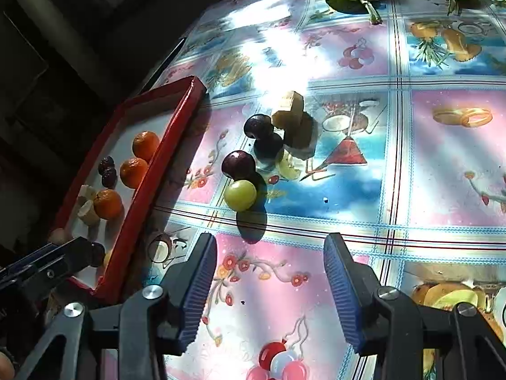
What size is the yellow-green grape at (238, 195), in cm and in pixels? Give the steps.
Actual size ≈ 2.6 cm
Edges: (228, 205), (253, 184)
Size in the image = √((253 − 228)² + (205 − 184)²) = 33 px
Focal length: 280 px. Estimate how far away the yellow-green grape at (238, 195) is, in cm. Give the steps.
Distance = focal length × actual size / size in the image = 280 × 2.6 / 33 = 22.1 cm
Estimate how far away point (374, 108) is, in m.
0.223
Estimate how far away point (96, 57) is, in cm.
159.5
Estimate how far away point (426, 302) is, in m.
0.126
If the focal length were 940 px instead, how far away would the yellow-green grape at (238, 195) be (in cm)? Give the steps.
Distance = focal length × actual size / size in the image = 940 × 2.6 / 33 = 74.1 cm
